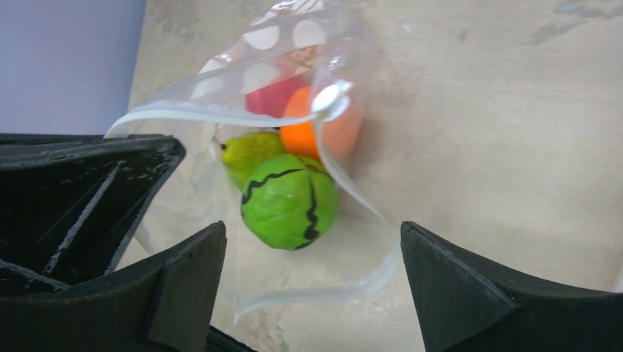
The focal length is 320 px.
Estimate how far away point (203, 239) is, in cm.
11.9
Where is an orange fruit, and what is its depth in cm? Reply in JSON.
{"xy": [297, 142], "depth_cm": 26.7}
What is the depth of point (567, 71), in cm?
25.2
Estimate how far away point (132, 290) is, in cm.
7.3
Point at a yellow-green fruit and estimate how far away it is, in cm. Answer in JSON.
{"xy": [289, 209], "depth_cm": 23.5}
